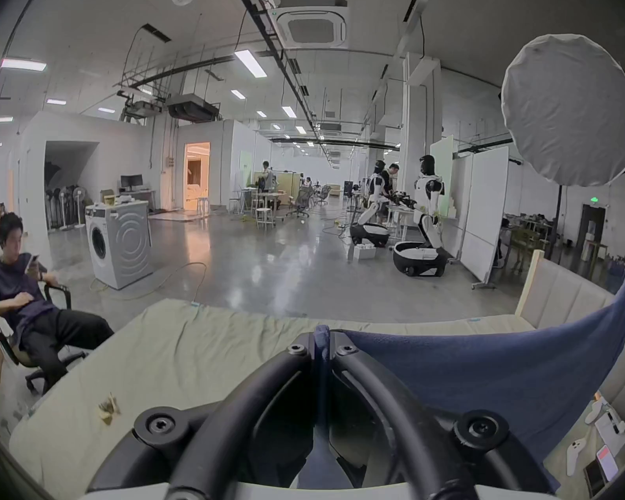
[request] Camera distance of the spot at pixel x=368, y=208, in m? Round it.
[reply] 3.9
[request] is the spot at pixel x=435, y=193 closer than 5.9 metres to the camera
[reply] Yes.
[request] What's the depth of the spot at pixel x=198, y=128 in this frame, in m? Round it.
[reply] 5.9
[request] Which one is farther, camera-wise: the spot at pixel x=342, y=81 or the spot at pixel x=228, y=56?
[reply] spot at pixel x=342, y=81
